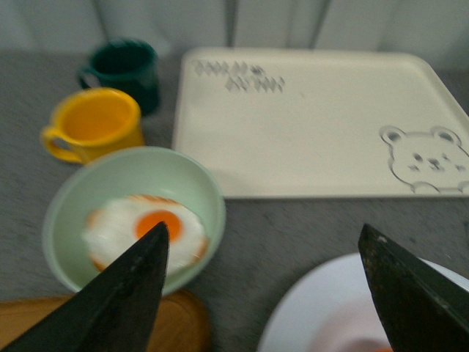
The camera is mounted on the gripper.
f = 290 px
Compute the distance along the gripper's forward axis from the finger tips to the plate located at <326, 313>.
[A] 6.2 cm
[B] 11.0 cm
A

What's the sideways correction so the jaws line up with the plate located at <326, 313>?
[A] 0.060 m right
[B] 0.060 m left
A

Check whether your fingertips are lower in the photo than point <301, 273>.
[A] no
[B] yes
A

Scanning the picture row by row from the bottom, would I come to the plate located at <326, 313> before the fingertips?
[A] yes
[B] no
A

